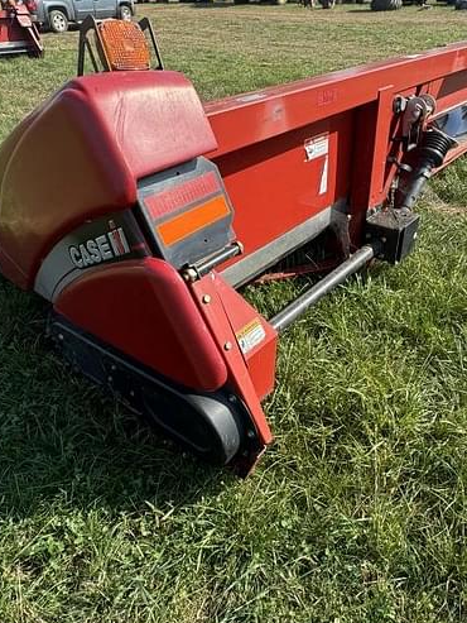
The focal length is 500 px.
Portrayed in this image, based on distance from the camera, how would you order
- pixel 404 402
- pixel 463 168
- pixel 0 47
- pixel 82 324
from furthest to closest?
pixel 0 47 > pixel 463 168 > pixel 404 402 > pixel 82 324

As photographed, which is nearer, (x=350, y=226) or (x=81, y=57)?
(x=81, y=57)

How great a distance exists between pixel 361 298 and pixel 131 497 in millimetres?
1328

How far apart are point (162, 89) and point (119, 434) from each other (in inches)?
45.7

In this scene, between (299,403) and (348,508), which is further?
(299,403)

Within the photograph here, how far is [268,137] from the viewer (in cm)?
161

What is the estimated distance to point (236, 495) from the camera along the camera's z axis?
1.59 metres

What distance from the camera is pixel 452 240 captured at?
2892 millimetres

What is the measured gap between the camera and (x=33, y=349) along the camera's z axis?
2192 millimetres

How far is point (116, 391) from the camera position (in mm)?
1605

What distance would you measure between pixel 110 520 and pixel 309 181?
1.48m

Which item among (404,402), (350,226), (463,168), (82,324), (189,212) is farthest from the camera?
(463,168)

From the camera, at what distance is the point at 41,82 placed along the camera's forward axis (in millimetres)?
7435

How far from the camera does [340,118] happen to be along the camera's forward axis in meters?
2.15

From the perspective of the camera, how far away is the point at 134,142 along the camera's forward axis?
3.76 feet

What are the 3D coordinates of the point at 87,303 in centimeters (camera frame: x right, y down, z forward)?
(-41, -3, 145)

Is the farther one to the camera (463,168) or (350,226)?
(463,168)

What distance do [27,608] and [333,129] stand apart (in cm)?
198

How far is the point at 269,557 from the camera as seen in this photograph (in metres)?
1.44

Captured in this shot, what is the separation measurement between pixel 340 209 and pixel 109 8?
17.6 meters

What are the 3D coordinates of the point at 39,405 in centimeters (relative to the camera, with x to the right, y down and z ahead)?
(-72, 34, 194)

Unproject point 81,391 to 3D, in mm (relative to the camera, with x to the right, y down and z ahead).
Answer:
(-576, 299, 1979)

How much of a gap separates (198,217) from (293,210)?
912mm
